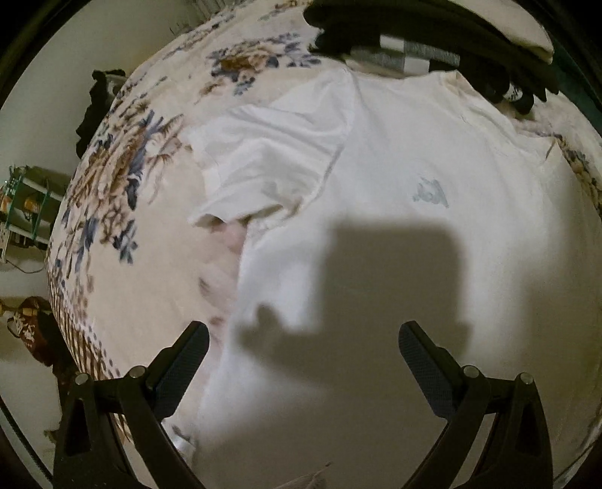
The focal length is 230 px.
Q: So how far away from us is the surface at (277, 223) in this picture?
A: Approx. 18.1 cm
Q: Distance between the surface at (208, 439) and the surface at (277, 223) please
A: Approx. 20.8 cm
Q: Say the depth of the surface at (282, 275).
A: Approx. 17.0 cm
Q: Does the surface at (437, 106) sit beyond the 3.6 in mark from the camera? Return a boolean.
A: True
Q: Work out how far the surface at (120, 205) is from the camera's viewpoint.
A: Approx. 23.7 cm
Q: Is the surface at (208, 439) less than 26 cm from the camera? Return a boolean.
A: True
